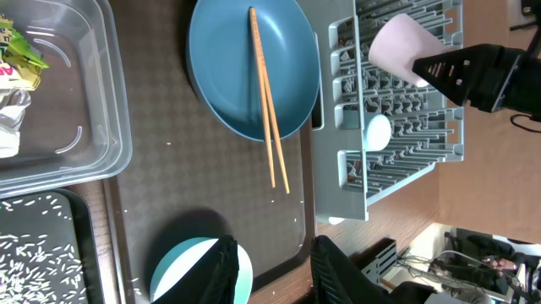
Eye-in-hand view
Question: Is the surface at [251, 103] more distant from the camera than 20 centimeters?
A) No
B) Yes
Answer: B

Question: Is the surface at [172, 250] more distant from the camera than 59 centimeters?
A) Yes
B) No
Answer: B

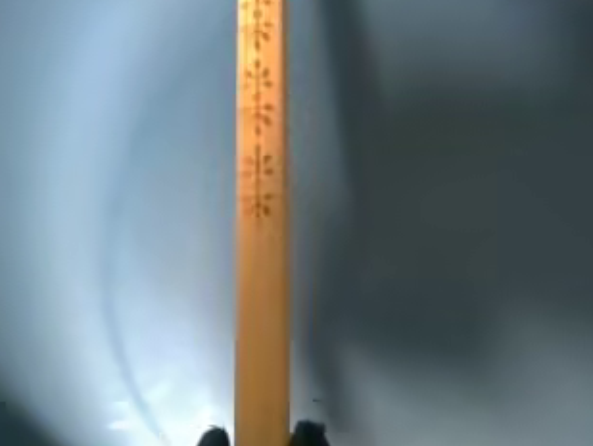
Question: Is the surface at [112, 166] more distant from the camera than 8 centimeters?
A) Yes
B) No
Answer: A

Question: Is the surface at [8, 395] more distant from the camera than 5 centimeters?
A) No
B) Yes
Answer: B

